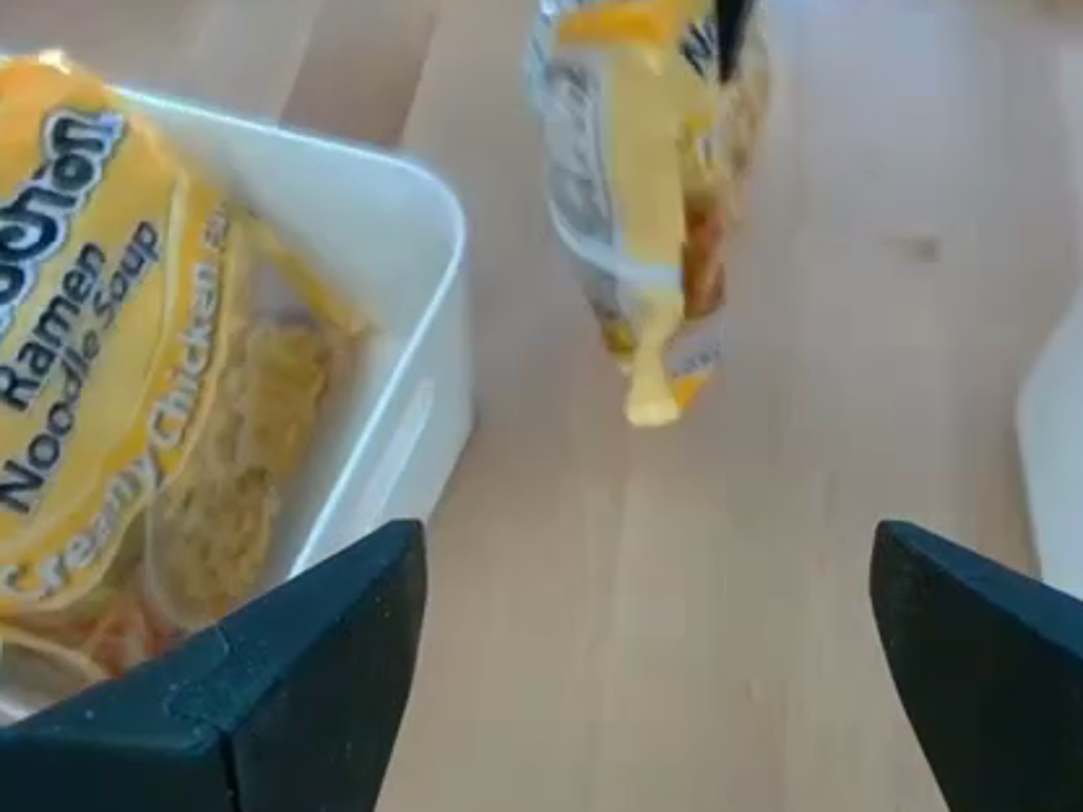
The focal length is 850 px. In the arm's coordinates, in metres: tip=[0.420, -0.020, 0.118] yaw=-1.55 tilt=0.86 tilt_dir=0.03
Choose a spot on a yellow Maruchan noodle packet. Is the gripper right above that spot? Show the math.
Yellow Maruchan noodle packet: at (626, 22)
Where the gripper would land: (610, 716)
Gap right in the picture ≈ 0.001 m
Gap up in the picture ≈ 0.103 m
Picture right, in the arm's axes = (cos(yaw), sin(yaw)) = (cos(-1.55), sin(-1.55)) = (0.021, -1.000)
Picture up, in the arm's axes = (-sin(yaw), cos(yaw)) = (1.000, 0.021)
Move = gap right × picture right + gap up × picture up = 0.001 × (0.021, -1.000) + 0.103 × (1.000, 0.021) = (0.103, 0.001) m
Target = tip + move = (0.420, -0.020) + (0.103, 0.001) = (0.523, -0.019) m
Distance to move = √(0.103² + 0.001²) = 0.103 m
Lined up (within 0.02 m)? 0.103 ≥ 0.02, so no
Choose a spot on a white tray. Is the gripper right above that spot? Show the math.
White tray: at (360, 204)
Where the gripper would land: (610, 716)
Gap right in the picture ≈ -0.062 m
Gap up in the picture ≈ 0.108 m
Picture right, in the arm's axes = (cos(yaw), sin(yaw)) = (cos(-1.55), sin(-1.55)) = (0.021, -1.000)
Picture up, in the arm's axes = (-sin(yaw), cos(yaw)) = (1.000, 0.021)
Move = gap right × picture right + gap up × picture up = -0.062 × (0.021, -1.000) + 0.108 × (1.000, 0.021) = (0.107, 0.064) m
Target = tip + move = (0.420, -0.020) + (0.107, 0.064) = (0.527, 0.044) m
Distance to move = √(0.107² + 0.064²) = 0.125 m
Lined up (within 0.02 m)? 0.125 ≥ 0.02, so no
